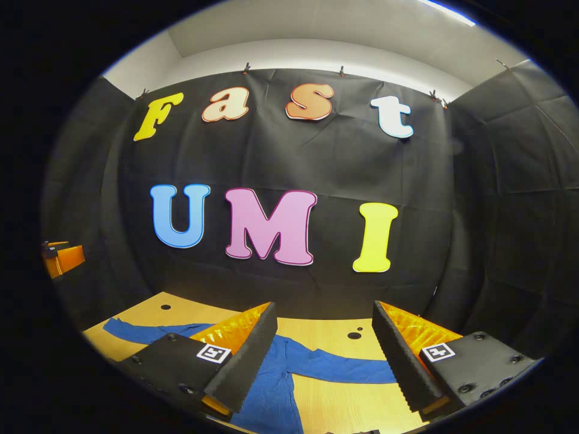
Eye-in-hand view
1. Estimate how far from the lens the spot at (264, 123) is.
Roughly 0.705 meters.
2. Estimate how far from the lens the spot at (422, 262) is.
Roughly 0.685 meters.
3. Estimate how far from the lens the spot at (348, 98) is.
Roughly 0.714 meters.
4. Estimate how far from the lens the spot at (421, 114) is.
Roughly 0.685 meters.
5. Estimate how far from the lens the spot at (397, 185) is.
Roughly 0.694 meters.
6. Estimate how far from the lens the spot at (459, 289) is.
Roughly 0.549 meters.
